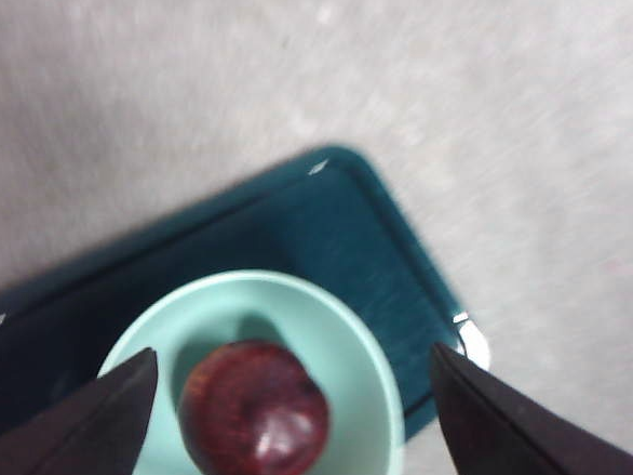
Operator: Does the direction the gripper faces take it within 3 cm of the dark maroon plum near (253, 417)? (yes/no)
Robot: No
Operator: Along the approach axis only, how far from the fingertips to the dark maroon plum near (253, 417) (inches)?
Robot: 1.9 in
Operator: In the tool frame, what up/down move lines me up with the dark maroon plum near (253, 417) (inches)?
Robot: Down 2.4 in
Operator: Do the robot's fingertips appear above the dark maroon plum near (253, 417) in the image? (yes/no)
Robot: Yes
